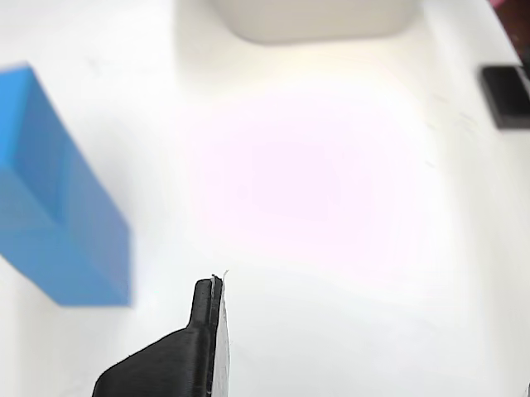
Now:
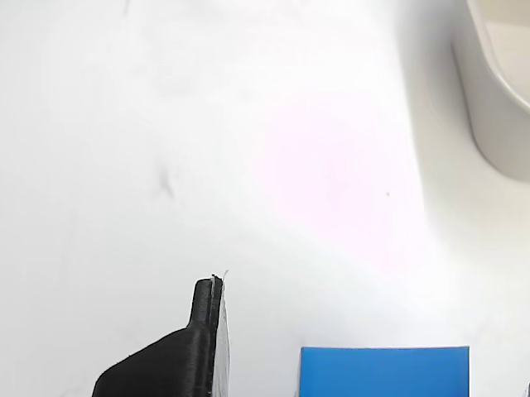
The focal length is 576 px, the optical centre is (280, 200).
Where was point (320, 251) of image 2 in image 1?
[90, 96]
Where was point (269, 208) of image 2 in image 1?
[60, 75]
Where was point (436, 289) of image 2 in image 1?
[177, 112]
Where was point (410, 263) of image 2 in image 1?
[157, 96]
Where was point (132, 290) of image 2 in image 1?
out of view
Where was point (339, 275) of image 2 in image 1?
[100, 111]
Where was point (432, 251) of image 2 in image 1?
[178, 86]
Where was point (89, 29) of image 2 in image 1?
out of view
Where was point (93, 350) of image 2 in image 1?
out of view
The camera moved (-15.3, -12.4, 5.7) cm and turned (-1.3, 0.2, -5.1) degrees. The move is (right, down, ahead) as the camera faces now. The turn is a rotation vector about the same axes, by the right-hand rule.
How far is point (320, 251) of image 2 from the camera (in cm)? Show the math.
Match in image 1: (90, 96)
Lens distortion: too large to triangulate
Estimated depth ≈ 32.3 cm
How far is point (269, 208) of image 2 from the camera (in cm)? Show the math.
Match in image 1: (60, 75)
Lens distortion: too large to triangulate
Estimated depth ≈ 33.5 cm
